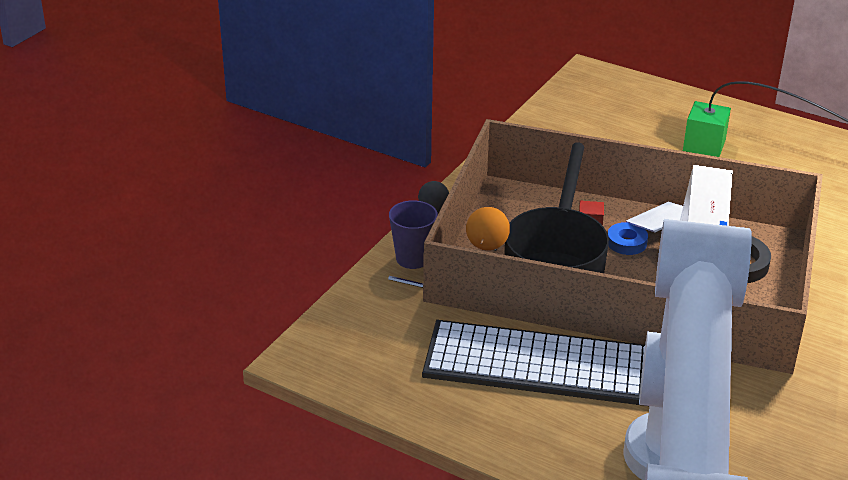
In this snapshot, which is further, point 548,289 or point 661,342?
point 548,289

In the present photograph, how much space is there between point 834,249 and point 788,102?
202.3 centimetres

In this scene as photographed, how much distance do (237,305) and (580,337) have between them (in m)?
1.514

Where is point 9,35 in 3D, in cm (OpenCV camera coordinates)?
(-137.6, -67.9, 456.3)

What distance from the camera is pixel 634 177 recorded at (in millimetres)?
2479

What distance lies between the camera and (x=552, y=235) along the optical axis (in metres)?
2.352

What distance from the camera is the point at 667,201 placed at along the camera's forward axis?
2.488m

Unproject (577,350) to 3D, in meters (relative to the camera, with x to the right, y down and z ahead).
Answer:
(0.240, 0.173, 2.149)

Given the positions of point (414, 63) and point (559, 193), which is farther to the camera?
point (414, 63)

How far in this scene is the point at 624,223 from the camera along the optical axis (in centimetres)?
241.8

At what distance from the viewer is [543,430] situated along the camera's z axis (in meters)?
2.029

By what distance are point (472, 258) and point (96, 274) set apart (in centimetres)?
170.0

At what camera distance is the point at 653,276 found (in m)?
2.327

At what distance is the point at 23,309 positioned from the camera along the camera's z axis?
348.5 cm

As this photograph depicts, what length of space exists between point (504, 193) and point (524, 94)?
1.909 m

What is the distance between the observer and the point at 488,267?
7.181 ft

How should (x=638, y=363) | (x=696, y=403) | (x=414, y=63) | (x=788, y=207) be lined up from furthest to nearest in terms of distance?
(x=414, y=63)
(x=788, y=207)
(x=638, y=363)
(x=696, y=403)
